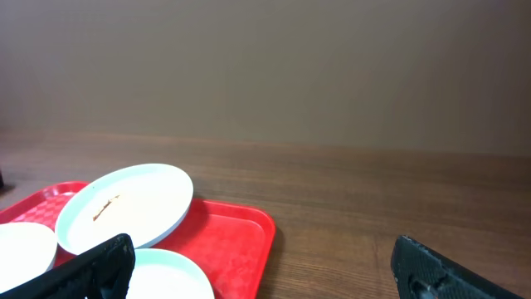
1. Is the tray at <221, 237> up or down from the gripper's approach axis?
To aim directly at the tray at <221, 237>, the end effector must shift, in its own frame, down.
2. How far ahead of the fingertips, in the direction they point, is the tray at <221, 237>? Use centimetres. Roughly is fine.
About 20 cm.
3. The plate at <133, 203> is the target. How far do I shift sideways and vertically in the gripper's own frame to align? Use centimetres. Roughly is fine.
Move 20 cm to the left and 18 cm down.
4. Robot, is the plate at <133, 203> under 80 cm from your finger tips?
Yes.
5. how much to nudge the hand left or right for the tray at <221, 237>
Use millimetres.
Something like 55 mm to the left.
